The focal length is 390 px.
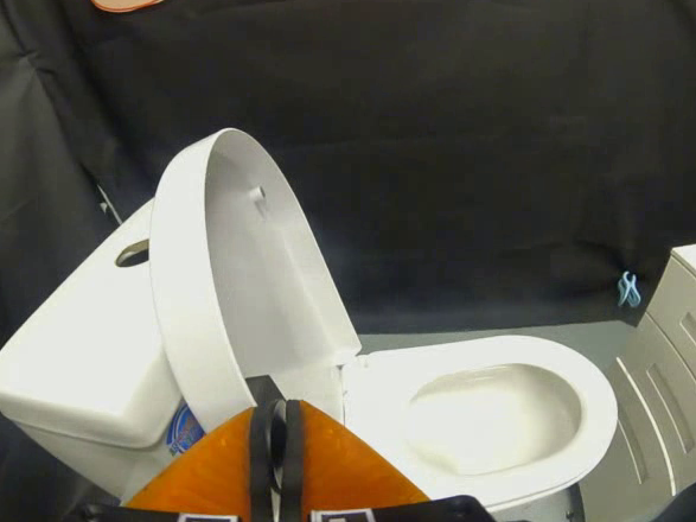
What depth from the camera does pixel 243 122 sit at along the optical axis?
90.6cm

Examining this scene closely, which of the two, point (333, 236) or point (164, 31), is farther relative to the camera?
point (333, 236)

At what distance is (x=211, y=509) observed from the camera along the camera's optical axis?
7.5 cm

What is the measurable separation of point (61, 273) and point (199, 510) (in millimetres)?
1021

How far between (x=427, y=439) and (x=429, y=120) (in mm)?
816

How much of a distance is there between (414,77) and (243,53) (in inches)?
16.48

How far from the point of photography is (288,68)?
0.818 metres

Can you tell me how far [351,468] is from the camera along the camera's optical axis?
101 mm

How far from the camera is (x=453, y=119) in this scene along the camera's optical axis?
2.990 feet

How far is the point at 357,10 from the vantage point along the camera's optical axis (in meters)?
0.730

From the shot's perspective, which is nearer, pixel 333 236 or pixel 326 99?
pixel 326 99

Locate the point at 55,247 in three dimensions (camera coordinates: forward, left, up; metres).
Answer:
(0.793, 0.745, 0.038)

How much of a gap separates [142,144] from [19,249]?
0.479m

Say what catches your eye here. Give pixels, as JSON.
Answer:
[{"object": "round sticker", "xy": [184, 431]}, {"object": "toilet tank", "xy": [76, 370]}]

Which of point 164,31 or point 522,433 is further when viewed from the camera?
point 164,31

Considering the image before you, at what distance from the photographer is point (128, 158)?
95.2 cm

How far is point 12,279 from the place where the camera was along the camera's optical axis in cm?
66.5

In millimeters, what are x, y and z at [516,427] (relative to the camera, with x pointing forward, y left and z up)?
(593, -317, -336)
